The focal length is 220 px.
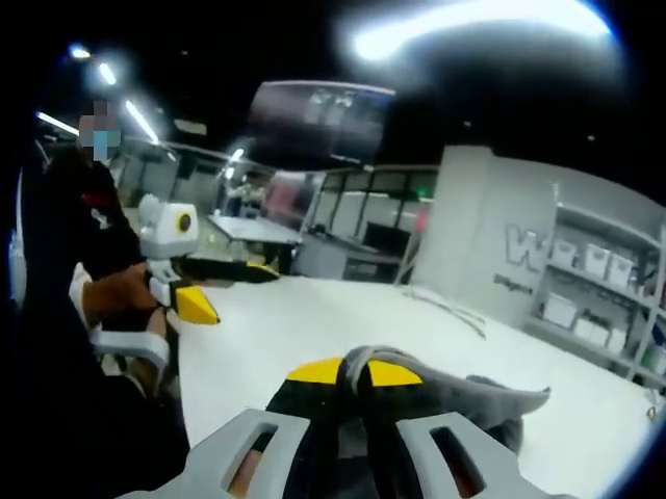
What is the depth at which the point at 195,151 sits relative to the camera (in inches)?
147.30

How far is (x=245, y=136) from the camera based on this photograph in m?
0.776

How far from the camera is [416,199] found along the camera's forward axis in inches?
158.02

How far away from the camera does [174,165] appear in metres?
3.473

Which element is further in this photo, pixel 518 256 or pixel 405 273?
pixel 405 273

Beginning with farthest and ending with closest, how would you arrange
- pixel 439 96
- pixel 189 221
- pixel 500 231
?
pixel 500 231 > pixel 439 96 > pixel 189 221

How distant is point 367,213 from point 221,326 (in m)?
4.659

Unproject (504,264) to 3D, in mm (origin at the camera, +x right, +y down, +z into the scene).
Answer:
(2055, 72, 2321)

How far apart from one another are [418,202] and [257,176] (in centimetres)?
346.2

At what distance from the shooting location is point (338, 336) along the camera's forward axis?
0.444m

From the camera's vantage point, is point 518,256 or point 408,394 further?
point 518,256

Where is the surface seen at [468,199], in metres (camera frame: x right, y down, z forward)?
(1.729, -0.840, 2.665)

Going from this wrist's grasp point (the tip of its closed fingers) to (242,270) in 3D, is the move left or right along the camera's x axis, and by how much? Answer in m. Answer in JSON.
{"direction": "left", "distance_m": 0.148}

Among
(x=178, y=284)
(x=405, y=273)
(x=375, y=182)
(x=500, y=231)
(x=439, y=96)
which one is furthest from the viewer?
(x=375, y=182)

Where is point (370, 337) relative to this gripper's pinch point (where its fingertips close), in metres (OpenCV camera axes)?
(0.047, 0.123, 0.352)

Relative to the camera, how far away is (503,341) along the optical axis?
619mm

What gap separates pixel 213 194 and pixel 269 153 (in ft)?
14.341

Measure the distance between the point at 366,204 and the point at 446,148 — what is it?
2.314 m

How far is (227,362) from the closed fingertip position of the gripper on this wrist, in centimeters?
24.0

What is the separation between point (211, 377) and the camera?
0.215m

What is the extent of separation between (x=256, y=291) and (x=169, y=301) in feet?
1.286

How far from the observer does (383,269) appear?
313.7cm

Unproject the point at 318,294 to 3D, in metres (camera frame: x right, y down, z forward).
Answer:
(-0.081, 0.111, 0.673)

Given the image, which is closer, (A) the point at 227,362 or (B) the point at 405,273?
(A) the point at 227,362

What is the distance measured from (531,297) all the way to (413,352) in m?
2.661

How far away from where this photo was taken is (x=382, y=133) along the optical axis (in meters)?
0.693

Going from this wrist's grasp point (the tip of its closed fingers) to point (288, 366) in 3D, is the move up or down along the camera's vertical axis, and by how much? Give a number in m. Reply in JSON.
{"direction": "down", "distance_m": 0.108}
